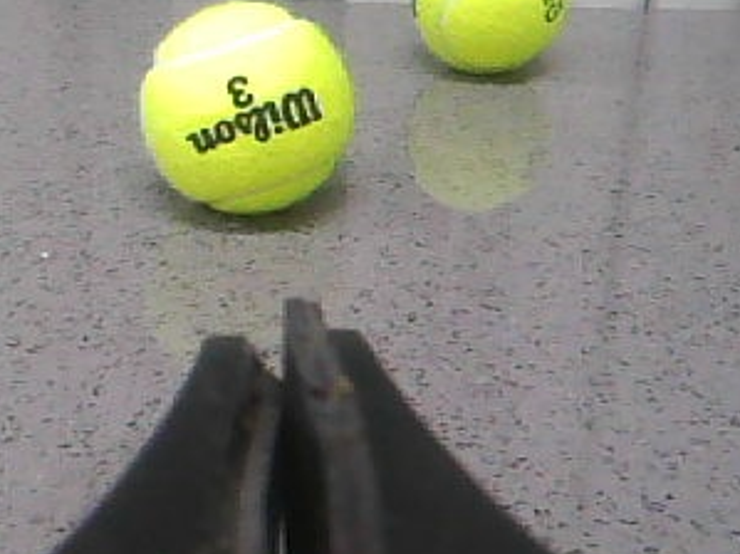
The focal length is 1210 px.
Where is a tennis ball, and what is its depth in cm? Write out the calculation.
Position in the image: (243, 100)
Endpoints: (151, 67), (343, 147)
Apparent span = √((343 - 151)² + (147 - 67)²) = 208 px
Physical span ≈ 6.8 cm
Distance from the camera = focal length × physical span / apparent span = 1210 × 6.8 / 208 = 39.6 cm
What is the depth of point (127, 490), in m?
0.09
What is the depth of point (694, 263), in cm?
37.5
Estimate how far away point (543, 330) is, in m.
0.34
